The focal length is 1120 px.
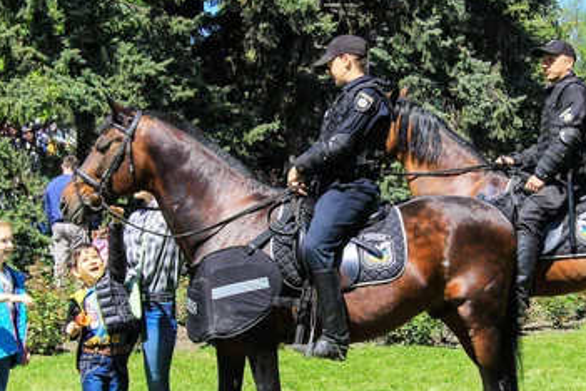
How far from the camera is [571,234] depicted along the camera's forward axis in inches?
369

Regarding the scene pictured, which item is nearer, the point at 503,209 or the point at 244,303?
the point at 244,303

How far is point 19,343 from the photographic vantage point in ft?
28.4

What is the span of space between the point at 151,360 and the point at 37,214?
938 cm

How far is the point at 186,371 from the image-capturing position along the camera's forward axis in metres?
13.1

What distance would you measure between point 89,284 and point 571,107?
13.5ft

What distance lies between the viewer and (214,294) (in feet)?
24.8

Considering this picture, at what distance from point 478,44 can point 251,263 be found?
19.6 meters

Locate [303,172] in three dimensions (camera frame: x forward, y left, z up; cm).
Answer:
(769, -7, 15)

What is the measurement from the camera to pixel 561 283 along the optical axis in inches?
378

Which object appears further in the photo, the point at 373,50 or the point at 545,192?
the point at 373,50

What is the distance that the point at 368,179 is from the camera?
789 centimetres

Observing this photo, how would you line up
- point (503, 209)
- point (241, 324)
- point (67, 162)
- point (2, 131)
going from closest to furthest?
point (241, 324)
point (503, 209)
point (67, 162)
point (2, 131)

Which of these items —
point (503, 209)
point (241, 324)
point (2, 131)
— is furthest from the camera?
point (2, 131)

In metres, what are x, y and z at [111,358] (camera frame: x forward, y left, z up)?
(8.54, 1.38, -1.24)

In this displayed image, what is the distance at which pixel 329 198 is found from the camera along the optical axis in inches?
302

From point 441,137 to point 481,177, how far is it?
508 millimetres

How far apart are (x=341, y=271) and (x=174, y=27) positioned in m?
11.5

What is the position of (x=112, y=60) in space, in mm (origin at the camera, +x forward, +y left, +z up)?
(18003, 2845, 2120)

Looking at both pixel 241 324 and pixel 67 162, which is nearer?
pixel 241 324

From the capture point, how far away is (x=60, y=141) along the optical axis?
1872 centimetres

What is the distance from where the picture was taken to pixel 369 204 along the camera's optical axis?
7.79m

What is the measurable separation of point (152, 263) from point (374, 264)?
1.86 meters
